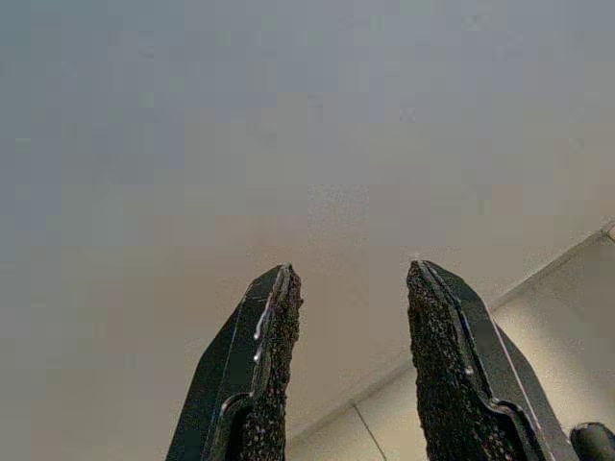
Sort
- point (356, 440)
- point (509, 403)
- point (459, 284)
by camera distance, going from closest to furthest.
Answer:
point (509, 403) → point (459, 284) → point (356, 440)

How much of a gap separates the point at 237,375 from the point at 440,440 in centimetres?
4.5

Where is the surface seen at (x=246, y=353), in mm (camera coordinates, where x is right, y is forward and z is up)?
(-12, 74, -23)

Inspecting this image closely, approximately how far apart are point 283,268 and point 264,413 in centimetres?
3.9

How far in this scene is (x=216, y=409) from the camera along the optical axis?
0.065m

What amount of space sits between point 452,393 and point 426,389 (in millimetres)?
18

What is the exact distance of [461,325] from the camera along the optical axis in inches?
2.99

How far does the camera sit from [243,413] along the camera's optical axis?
6.6cm

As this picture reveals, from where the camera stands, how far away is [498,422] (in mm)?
63

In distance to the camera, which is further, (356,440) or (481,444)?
(356,440)

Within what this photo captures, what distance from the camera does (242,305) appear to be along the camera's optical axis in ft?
0.283

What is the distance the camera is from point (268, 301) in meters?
0.086

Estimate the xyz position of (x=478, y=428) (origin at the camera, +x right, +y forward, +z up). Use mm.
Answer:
(28, 66, -34)

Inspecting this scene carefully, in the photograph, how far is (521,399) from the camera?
0.210ft

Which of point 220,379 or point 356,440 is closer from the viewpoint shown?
point 220,379

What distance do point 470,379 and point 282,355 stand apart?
0.040m

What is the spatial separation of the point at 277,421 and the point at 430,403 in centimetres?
3.4

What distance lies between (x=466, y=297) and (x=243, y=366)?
0.048 metres

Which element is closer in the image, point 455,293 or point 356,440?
point 455,293

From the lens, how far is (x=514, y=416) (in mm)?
62

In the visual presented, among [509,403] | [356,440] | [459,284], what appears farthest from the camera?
[356,440]

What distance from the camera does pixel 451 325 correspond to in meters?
0.077

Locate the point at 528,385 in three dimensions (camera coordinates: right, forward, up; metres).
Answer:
(0.037, 0.066, -0.026)
